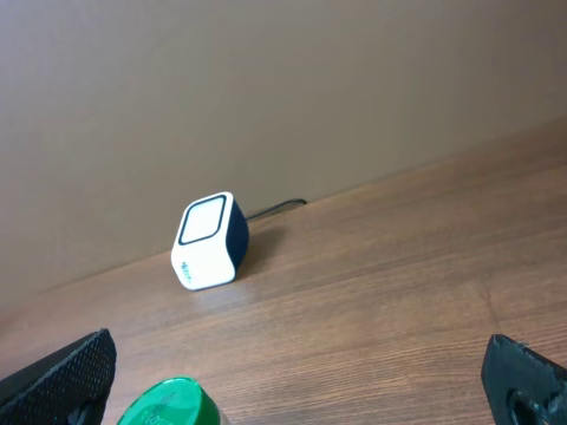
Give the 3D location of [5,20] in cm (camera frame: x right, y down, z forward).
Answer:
(-39.8, -27.5, 55.9)

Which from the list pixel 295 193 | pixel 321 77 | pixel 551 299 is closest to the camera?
pixel 551 299

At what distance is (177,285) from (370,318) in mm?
332

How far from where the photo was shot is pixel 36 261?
0.782 meters

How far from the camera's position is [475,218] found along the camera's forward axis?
416 mm

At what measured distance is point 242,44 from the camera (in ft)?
1.760

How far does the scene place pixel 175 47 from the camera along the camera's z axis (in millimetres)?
550

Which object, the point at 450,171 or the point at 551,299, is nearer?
the point at 551,299

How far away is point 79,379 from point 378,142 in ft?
1.813

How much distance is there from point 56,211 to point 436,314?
67.9cm

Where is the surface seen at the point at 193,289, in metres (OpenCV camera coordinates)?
(-0.127, 0.110, 0.549)

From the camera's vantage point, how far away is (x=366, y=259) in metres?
0.437

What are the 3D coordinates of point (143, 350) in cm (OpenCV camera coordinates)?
(-16.9, 16.7, 47.0)

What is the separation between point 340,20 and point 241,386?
45.9 cm

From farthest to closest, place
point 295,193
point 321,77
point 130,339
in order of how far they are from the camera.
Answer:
point 295,193, point 321,77, point 130,339

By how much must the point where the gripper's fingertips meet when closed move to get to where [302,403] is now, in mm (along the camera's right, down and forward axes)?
(12, 119, 212)

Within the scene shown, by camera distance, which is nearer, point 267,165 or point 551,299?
point 551,299

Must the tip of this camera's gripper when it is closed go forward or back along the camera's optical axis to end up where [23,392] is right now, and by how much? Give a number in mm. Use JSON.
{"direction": "back", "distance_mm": 28}

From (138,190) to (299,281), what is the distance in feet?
1.203

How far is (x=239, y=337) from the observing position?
0.414 metres

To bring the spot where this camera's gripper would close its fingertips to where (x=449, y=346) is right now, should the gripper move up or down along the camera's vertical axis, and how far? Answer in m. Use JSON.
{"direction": "down", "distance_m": 0.070}

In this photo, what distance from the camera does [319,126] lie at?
0.581 metres

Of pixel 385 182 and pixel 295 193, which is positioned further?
pixel 295 193

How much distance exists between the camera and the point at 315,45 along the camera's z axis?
52.6cm

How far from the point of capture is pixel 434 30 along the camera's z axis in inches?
19.61

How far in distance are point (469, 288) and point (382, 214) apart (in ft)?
0.628

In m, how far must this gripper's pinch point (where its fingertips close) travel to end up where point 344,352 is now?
0.258
